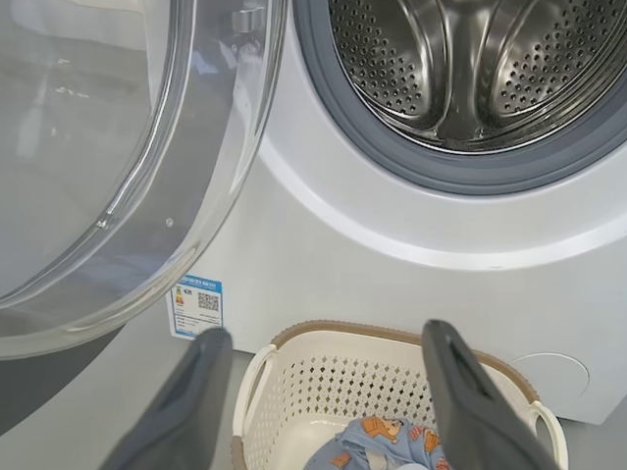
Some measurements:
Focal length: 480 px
Could you figure out which of the point at (468, 293) and the point at (368, 8) is farther away? Tell me briefly. Answer: My answer is the point at (368, 8).
Let me know the depth of the point at (589, 435). Tell me briefly. Answer: Looks like 58.1 cm.
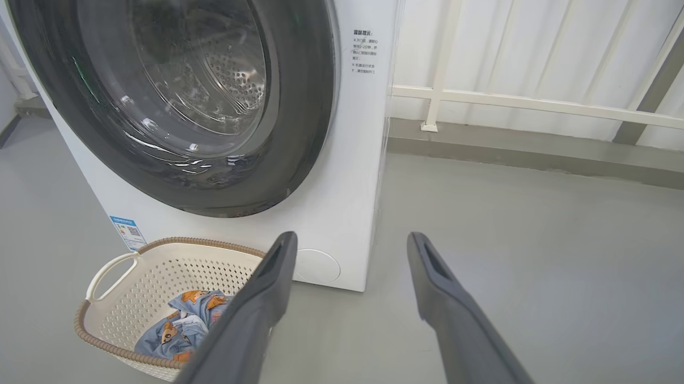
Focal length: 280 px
Could you figure out which of the white railing seen at (547, 105) and the cream basket seen at (151, 285) is farther away? Tell me briefly. Answer: My answer is the white railing.
Let me know the depth of the white washing machine seen at (355, 179). Tell me briefly. Answer: Looks like 41.0 cm.
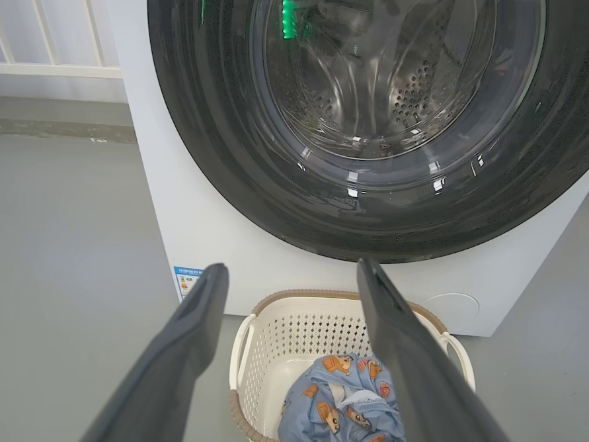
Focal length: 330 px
Could you figure out which of the point at (579, 18) and the point at (429, 358) is farther away? Tell me briefly. Answer: My answer is the point at (579, 18).
Let me know the depth of the point at (332, 315). Tell me briefly. Answer: Looks like 51.4 cm.
